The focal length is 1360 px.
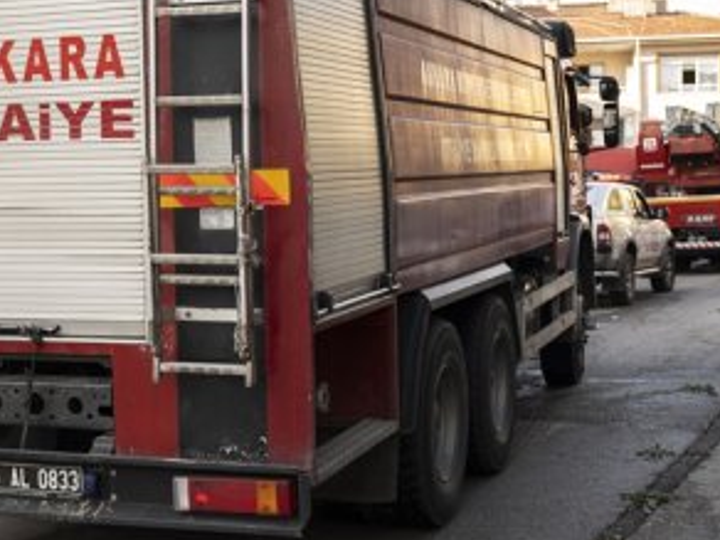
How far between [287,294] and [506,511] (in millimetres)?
2648

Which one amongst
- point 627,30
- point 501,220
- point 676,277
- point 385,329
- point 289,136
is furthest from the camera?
point 627,30

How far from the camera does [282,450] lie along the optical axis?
17.7ft

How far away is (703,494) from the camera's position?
792 centimetres

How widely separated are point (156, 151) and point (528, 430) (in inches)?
202

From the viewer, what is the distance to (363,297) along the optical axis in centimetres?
595

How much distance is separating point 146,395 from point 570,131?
756 cm

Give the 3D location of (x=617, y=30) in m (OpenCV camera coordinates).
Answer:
(12.98, -12.14, 69.44)

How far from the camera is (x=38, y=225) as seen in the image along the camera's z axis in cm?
568

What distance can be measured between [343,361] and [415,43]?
5.93ft

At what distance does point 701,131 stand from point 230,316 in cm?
2293

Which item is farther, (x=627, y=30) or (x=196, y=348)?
(x=627, y=30)

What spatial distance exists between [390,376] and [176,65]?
184 centimetres

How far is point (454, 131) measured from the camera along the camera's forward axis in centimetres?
776

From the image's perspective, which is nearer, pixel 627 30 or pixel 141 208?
pixel 141 208

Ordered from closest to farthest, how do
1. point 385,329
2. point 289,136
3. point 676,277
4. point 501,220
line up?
point 289,136
point 385,329
point 501,220
point 676,277

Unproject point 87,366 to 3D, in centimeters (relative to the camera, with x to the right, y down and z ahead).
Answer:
(-118, 42, 583)

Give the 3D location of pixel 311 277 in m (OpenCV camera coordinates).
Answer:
(-0.19, 0.03, 5.32)

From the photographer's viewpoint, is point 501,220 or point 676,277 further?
point 676,277

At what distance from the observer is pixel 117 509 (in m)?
5.48

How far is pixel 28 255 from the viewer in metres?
5.71

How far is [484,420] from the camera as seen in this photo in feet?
26.2

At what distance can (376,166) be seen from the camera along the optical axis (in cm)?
622
